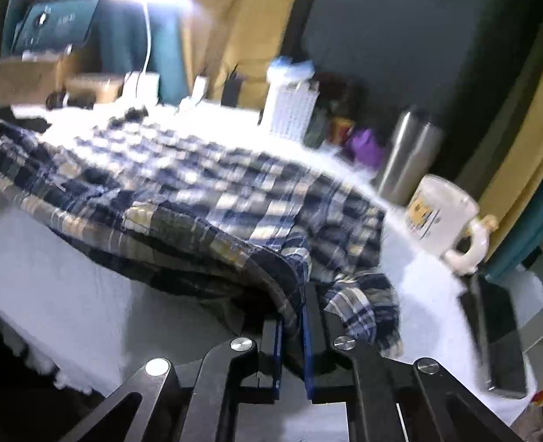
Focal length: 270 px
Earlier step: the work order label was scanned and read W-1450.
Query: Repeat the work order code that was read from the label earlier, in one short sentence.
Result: The work order code was W-1450.
Query: Work out how far the white basket at column 293, row 108 is from the camera's viewpoint.
Result: 513 mm
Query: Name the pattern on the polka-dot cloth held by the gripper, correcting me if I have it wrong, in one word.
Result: Plaid
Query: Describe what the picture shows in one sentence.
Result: A black gripper holds a bunched-up dark blue and white checked cloth over a white table, with a mug, a metal cylinder, a white container and other items around it.
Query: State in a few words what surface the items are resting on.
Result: A white tabletop
Query: If I'm looking through this camera, how far away is the spot at pixel column 322, row 39?
Result: 531 mm
